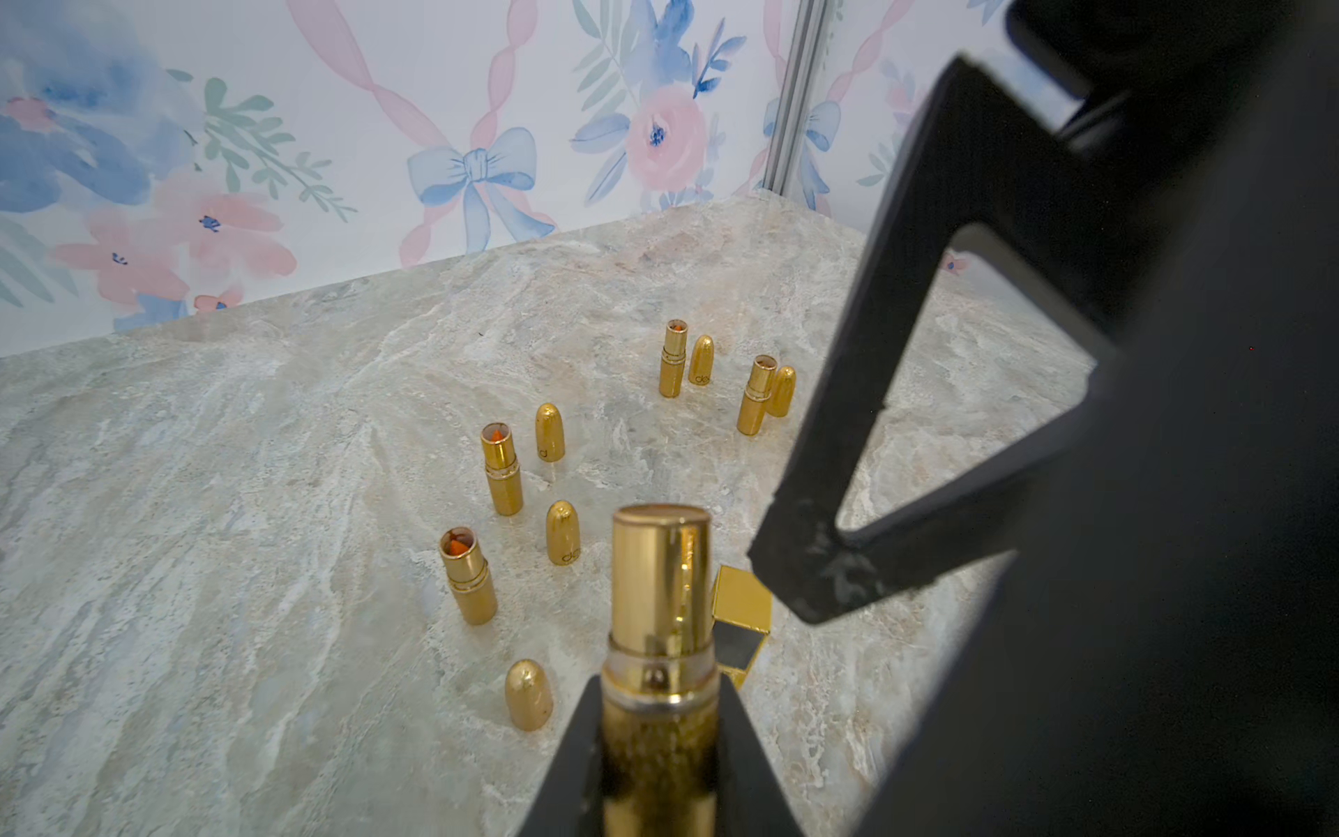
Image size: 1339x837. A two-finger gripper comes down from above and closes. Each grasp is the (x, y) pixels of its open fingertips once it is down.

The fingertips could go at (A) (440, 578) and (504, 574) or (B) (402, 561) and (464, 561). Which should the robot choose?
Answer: A

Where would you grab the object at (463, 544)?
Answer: [[426, 601], [510, 562]]

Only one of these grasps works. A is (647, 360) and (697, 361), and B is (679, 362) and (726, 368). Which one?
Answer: A

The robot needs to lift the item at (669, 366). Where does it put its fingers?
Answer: [[650, 358], [697, 364]]

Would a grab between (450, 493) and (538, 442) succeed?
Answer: Yes

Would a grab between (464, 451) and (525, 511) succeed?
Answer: Yes

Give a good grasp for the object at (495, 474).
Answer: [[469, 481], [536, 465]]

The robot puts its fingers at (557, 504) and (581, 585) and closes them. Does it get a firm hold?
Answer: Yes

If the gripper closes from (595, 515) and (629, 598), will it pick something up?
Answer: No

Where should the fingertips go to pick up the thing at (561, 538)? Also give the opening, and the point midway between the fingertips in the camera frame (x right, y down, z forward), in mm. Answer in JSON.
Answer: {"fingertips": [[513, 534], [615, 550]], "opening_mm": 61, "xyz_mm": [-56, 65, 276]}

